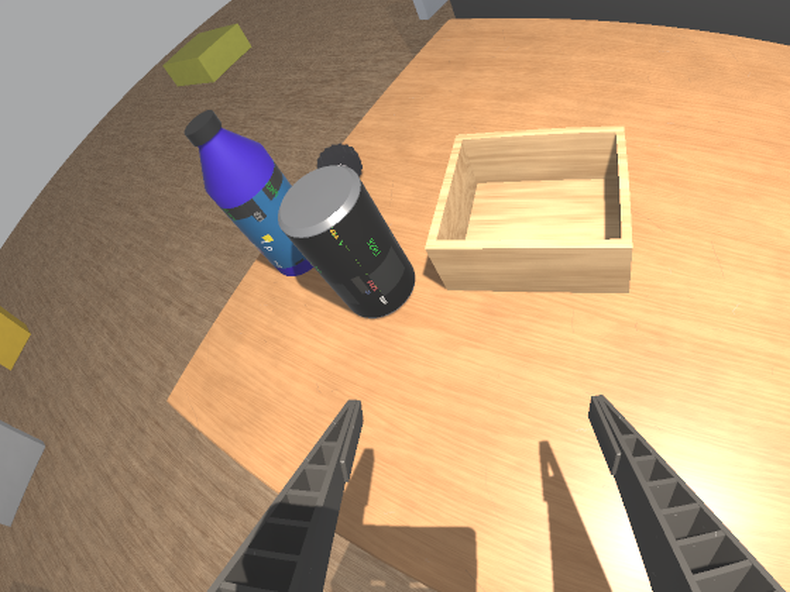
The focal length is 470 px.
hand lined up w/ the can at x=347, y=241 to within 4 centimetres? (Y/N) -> N
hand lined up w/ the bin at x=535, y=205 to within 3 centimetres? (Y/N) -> N
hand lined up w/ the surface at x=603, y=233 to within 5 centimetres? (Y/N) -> N
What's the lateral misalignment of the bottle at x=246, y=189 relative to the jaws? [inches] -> 7.0 inches left
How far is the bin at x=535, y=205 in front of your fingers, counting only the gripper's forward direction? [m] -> Approximately 0.255 metres
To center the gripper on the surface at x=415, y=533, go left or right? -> Left
